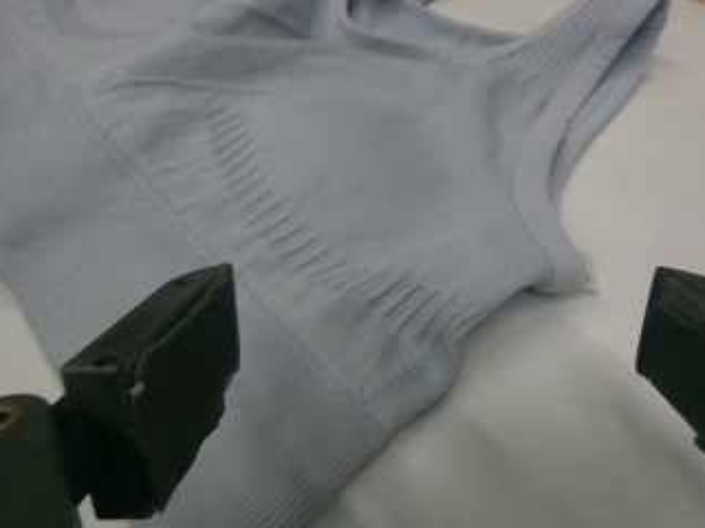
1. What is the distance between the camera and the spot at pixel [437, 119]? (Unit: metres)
0.207
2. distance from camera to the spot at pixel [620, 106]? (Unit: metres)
0.229
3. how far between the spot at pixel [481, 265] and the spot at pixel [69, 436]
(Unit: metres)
0.117
